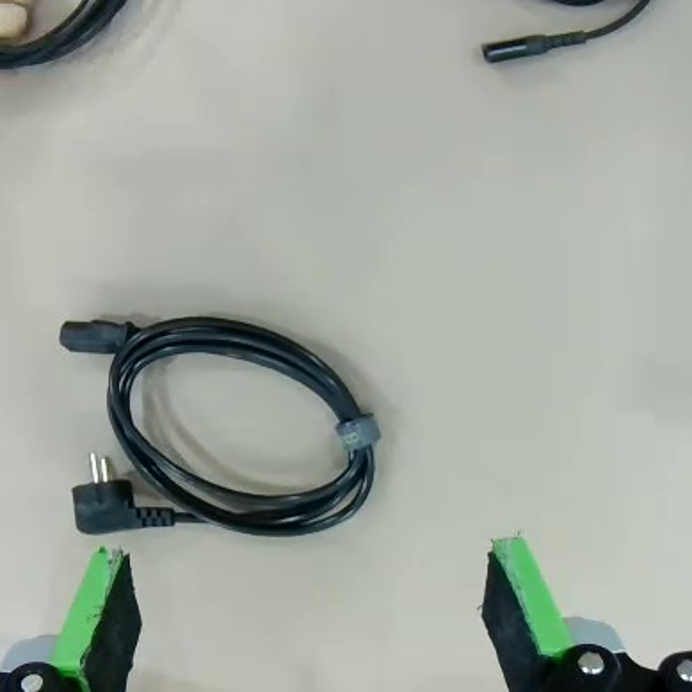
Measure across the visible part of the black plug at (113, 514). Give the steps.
Physical size ~ 3.5 cm
Endpoints: (97, 535), (133, 488)
Size in the image = sqrt((133 - 97)**2 + (535 - 488)**2) = 59 px
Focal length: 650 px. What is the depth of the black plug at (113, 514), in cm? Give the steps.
Distance = focal length * physical size / size in the image = 650 * 3.5 / 59 = 38.6 cm
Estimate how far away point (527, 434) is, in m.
0.321
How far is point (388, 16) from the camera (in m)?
0.305
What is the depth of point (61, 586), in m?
0.404
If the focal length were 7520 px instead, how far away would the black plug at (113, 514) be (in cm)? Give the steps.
Distance = focal length * physical size / size in the image = 7520 * 3.5 / 59 = 446.1 cm
